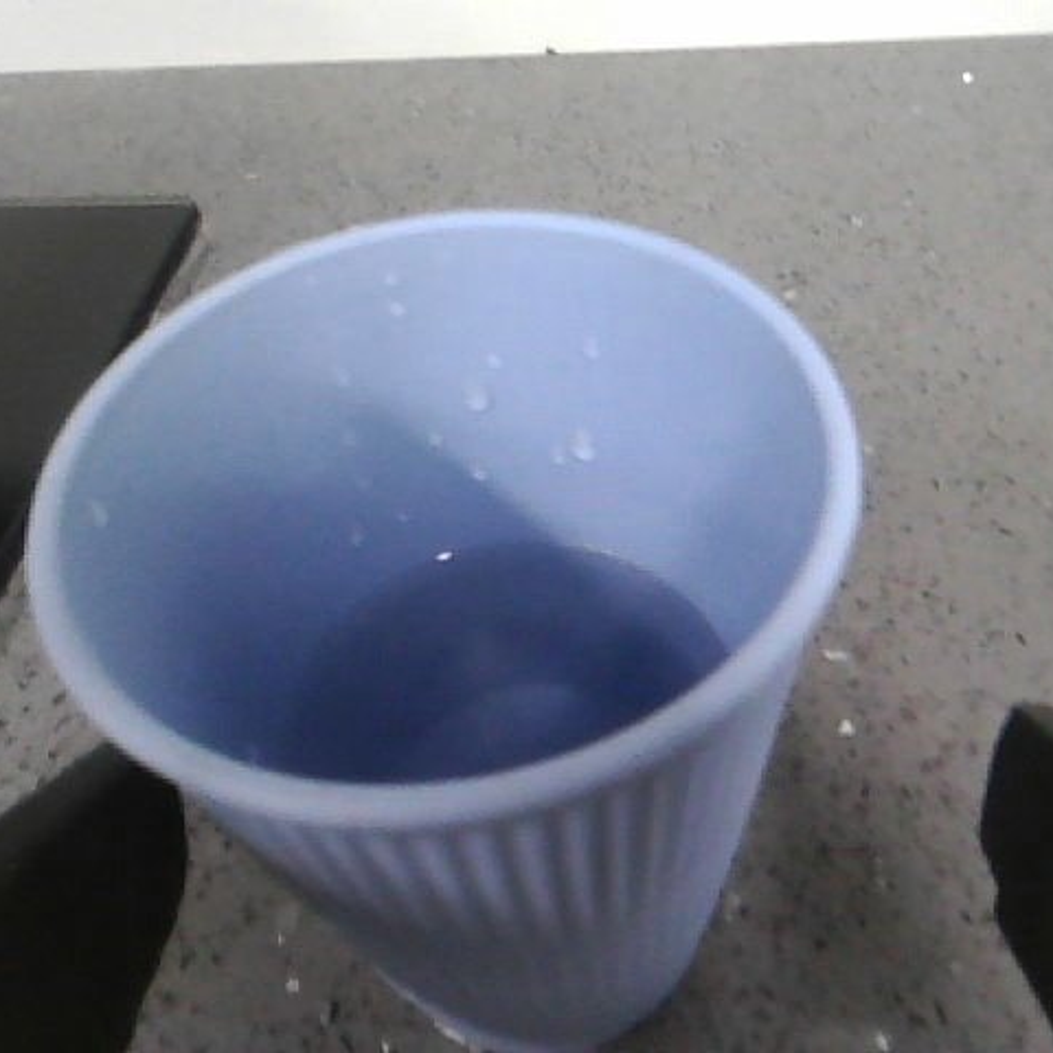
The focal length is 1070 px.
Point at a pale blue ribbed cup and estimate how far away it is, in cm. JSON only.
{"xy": [567, 378], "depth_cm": 15.1}
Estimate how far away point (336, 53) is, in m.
0.426
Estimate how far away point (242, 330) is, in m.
0.135
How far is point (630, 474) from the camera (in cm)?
15.6
